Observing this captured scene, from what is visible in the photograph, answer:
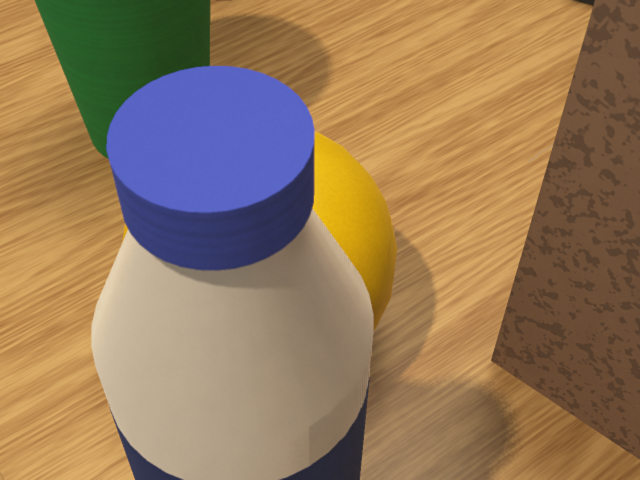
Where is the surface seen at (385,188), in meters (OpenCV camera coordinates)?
(0.024, -0.019, 0.338)

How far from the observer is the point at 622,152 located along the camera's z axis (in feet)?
0.67

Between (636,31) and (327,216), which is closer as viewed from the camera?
(636,31)

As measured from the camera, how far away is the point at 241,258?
132 millimetres

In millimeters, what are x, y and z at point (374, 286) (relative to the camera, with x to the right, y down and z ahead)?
(15, 13, 249)

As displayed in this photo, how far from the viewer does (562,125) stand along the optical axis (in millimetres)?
211

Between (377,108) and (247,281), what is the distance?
0.24 metres

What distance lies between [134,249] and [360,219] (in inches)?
4.27

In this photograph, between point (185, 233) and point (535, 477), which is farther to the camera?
point (535, 477)

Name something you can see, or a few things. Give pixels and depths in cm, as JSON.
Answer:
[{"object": "bottle", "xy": [229, 290], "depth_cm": 13.9}]

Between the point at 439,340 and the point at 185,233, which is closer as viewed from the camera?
the point at 185,233

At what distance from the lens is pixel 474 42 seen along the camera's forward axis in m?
0.39

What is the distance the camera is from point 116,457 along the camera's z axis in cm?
27.0

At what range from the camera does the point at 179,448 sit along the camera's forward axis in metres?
0.16

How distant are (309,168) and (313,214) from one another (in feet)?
0.07

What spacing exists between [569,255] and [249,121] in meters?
0.13

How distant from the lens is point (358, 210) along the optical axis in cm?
24.6

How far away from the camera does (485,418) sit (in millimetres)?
279
